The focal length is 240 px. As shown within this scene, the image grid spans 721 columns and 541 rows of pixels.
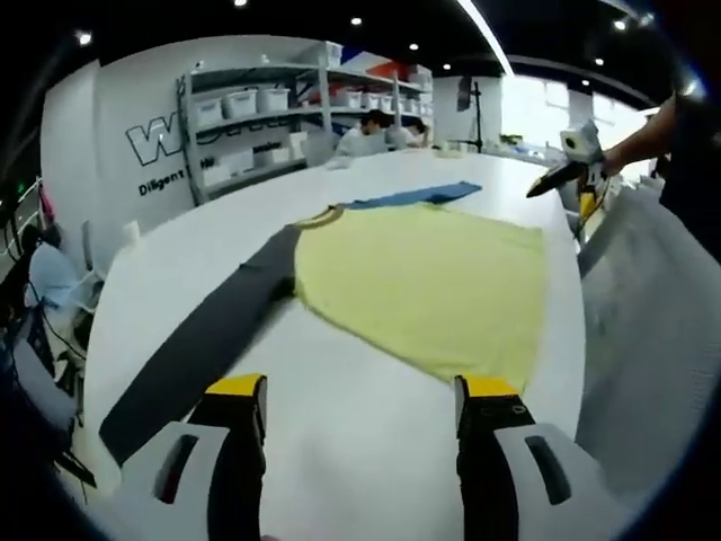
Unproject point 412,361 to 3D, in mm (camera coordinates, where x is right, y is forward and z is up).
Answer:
(39, 182, -74)

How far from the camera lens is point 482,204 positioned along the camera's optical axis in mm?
511

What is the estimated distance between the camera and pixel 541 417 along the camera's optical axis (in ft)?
0.38

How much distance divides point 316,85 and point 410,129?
4.904 ft

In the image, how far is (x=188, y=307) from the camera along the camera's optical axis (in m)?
0.26

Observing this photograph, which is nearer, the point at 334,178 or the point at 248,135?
the point at 334,178

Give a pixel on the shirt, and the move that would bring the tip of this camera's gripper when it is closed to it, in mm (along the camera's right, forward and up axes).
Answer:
(434, 282), offset (82, 144, 36)

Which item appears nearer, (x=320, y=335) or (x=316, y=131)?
(x=320, y=335)

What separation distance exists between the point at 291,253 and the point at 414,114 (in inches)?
165.45

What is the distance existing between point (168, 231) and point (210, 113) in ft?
5.20

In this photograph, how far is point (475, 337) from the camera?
0.636 feet

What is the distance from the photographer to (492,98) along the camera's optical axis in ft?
12.38

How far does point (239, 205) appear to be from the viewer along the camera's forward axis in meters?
0.68

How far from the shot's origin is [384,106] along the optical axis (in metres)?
2.94

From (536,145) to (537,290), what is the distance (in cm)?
567.3

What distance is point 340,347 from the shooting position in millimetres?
201

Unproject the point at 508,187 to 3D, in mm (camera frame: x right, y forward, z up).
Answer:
(482, 667, 275)

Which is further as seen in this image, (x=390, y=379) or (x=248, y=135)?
(x=248, y=135)
